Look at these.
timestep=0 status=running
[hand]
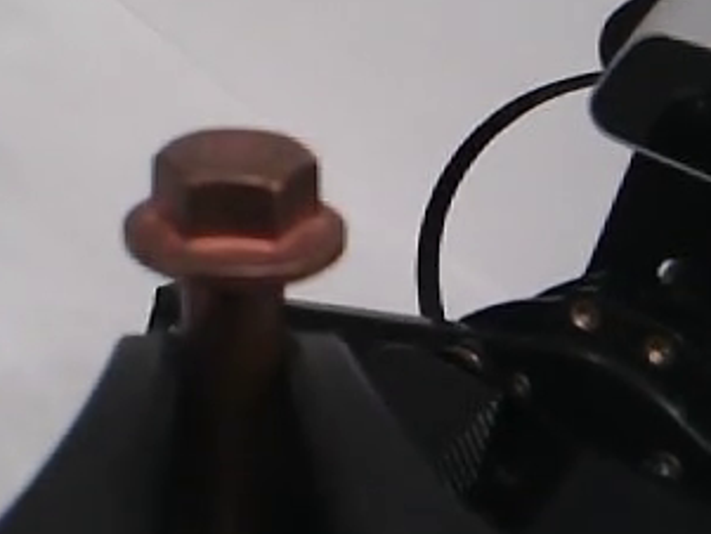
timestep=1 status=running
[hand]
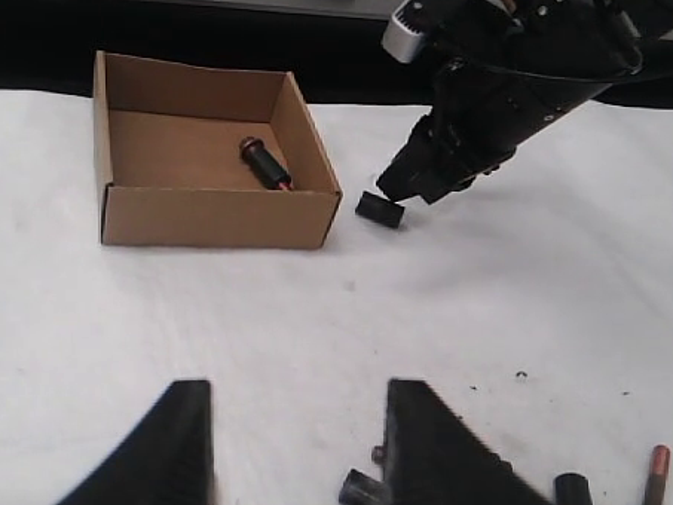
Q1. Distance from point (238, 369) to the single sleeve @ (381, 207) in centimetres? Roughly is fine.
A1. around 18 centimeters

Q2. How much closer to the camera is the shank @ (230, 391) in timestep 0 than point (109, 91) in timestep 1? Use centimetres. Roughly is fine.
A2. 44 centimeters

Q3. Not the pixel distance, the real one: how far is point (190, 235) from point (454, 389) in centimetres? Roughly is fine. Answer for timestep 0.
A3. around 9 centimeters

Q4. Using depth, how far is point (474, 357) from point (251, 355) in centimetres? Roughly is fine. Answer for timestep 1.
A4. around 15 centimeters

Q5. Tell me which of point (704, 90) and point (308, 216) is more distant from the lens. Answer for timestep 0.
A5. point (704, 90)

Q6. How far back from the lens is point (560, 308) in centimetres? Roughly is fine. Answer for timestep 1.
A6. around 54 centimeters

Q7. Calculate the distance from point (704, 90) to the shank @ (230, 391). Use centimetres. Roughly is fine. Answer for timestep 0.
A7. around 12 centimeters

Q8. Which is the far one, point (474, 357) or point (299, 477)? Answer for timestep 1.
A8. point (474, 357)

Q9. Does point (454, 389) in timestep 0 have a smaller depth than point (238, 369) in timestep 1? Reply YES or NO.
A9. YES

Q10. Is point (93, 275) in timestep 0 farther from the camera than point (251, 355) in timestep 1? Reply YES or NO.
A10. YES

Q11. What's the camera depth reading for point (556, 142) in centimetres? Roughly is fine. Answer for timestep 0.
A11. around 74 centimeters

